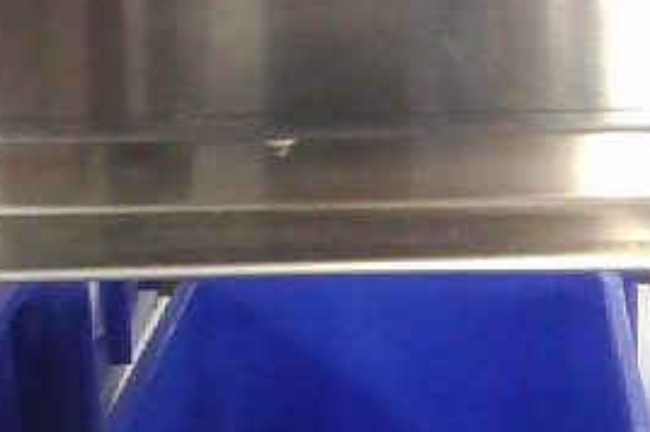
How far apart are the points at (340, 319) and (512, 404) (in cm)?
14.6
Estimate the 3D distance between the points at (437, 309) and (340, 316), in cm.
7.4
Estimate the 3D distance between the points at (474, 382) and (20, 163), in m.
0.674
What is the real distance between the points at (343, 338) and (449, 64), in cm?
69.8
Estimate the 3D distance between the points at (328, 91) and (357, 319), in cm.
68.2
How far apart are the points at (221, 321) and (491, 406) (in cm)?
21.4
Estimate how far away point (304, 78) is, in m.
0.249
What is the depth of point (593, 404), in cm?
90.4
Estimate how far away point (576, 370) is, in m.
0.904
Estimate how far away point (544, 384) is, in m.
0.906
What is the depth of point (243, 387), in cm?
91.8
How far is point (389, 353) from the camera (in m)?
0.912
